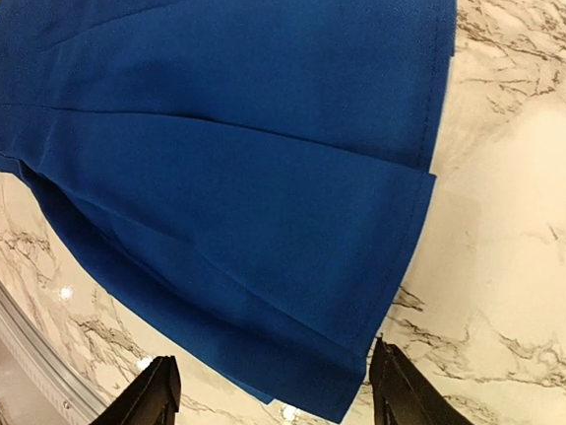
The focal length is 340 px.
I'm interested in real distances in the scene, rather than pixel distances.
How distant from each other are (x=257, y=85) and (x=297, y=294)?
93 millimetres

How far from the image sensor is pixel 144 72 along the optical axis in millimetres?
169

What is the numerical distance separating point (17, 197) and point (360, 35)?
339 millimetres

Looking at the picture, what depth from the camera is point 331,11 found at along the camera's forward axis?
122 mm

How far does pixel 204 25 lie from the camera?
0.493 feet

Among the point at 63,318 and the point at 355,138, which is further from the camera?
the point at 63,318

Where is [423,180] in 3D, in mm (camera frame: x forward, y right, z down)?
(125, 55, -12)

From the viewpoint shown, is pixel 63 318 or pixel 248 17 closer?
pixel 248 17

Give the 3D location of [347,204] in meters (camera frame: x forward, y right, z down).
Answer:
(0.134, 0.026, -0.003)

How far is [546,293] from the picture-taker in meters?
0.11

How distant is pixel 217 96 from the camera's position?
0.493ft

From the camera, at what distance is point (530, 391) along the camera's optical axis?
0.12 metres

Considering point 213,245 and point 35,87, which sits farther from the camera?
point 35,87

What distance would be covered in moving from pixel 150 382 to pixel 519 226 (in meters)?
0.14

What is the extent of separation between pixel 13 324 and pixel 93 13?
39.0 centimetres

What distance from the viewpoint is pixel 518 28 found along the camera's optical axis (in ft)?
0.34

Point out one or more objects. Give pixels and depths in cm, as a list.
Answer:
- blue hem (409, 234): 12.9 cm

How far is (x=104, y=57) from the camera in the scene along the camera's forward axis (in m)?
0.18
